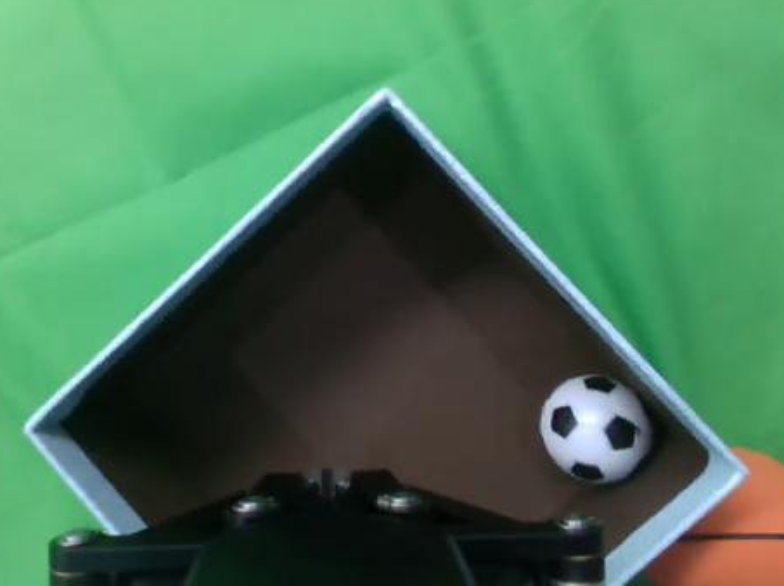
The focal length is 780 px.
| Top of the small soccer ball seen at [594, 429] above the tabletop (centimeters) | 4 |
